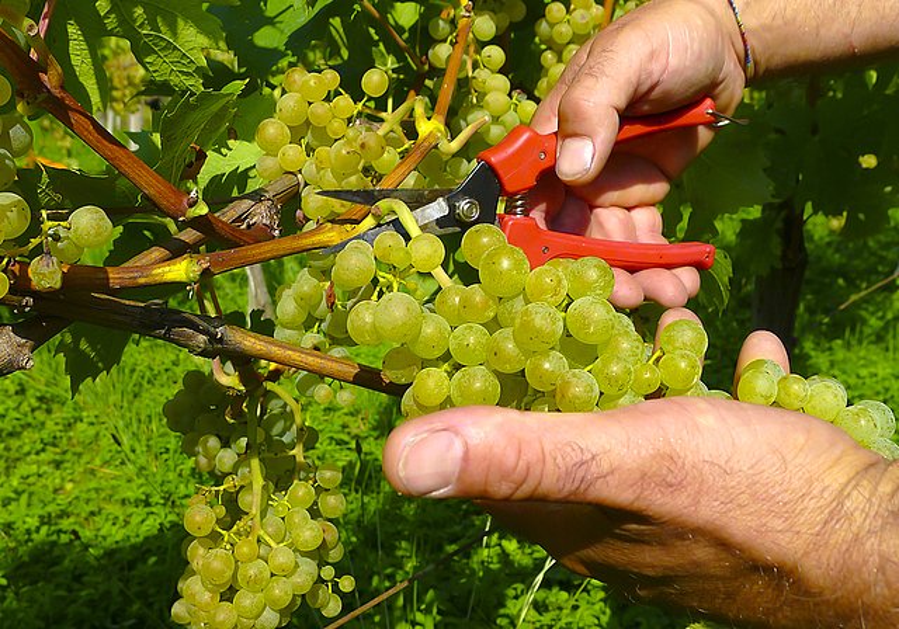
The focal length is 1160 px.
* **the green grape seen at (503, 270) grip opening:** 2 cm
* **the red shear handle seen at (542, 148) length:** 10 cm
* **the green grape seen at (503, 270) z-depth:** 40 cm
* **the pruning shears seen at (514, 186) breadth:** 6 cm
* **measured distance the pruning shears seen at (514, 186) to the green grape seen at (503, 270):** 11 cm
